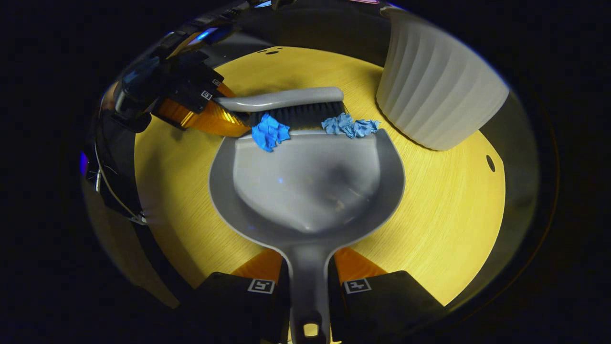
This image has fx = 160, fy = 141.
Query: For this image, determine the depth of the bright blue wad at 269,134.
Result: 174 mm
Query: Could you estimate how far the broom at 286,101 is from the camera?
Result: 151 mm
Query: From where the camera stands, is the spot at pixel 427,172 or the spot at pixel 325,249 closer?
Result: the spot at pixel 325,249
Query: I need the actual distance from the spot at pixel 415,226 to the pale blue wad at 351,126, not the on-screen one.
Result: 159 mm
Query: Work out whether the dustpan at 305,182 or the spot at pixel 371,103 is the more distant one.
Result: the spot at pixel 371,103
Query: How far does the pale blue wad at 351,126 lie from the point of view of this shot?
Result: 174 mm
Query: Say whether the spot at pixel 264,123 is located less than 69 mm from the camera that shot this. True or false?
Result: false
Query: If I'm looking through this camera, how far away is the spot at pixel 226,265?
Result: 134 mm
